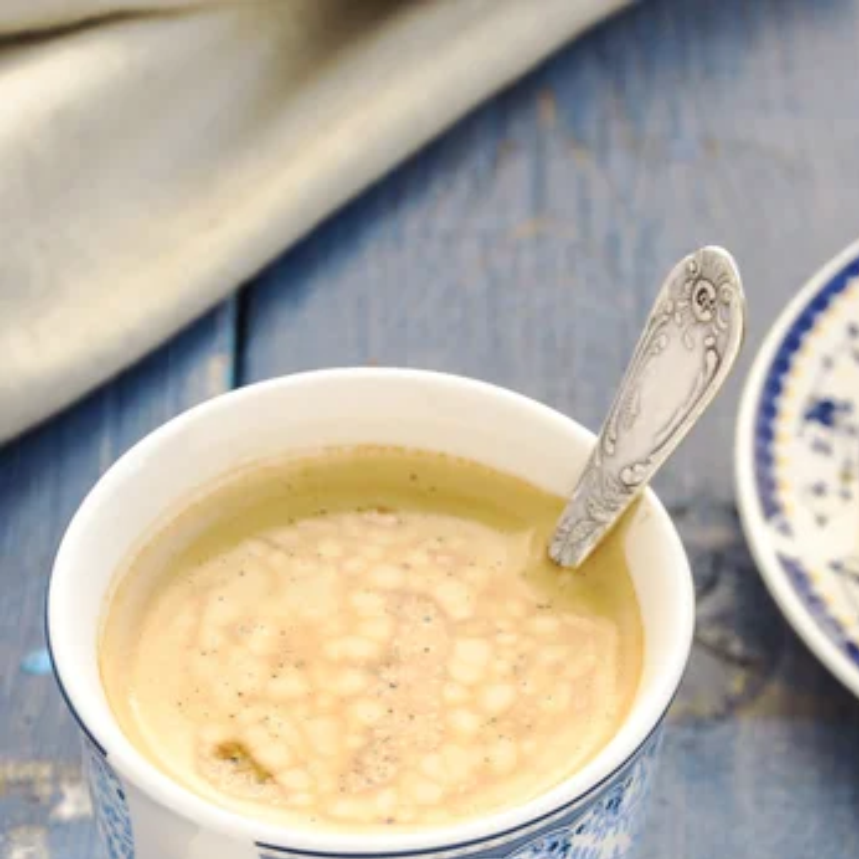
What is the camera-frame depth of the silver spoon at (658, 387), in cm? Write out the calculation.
Edges: (716, 245), (572, 570)
Actual size across the line of sight: about 6.3 cm
Size in the image = sqrt((716 - 572)^2 + (570 - 245)^2) = 355 px
Focal length: about 4150 px
Distance from the camera = focal length * actual size / size in the image = 4150 * 6.3 / 355 = 73.6 cm
